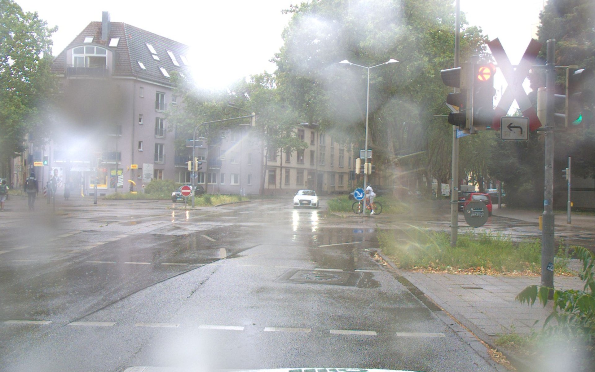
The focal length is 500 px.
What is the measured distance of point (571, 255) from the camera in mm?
9623

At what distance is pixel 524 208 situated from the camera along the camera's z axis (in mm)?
40980

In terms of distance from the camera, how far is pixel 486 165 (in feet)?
23.4

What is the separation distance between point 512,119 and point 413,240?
468 cm

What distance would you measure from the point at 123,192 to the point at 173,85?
12925 millimetres

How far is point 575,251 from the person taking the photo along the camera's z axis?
377 inches

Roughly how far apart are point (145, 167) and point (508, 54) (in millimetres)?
51306

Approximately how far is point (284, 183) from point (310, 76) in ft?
147

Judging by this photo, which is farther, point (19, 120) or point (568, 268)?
point (19, 120)

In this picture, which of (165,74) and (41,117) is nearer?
(41,117)

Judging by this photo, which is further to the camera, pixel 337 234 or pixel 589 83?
pixel 337 234

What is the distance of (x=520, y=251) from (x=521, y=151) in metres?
33.9

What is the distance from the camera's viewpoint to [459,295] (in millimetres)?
7035

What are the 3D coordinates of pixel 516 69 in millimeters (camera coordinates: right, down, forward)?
(2999, -1514, 7024)

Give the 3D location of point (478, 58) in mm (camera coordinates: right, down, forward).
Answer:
(2476, -1672, 7033)

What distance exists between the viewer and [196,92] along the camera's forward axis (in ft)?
170

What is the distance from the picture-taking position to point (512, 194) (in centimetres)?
4547

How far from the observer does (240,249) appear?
11.2 metres

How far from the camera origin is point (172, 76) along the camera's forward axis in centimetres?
5511

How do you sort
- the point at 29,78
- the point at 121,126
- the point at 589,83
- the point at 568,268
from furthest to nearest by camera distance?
the point at 121,126 → the point at 29,78 → the point at 568,268 → the point at 589,83

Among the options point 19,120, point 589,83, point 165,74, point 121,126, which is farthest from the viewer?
point 165,74

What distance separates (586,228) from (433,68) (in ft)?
9.75

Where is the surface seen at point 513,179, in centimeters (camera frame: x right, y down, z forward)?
(1754, -24, 4154)
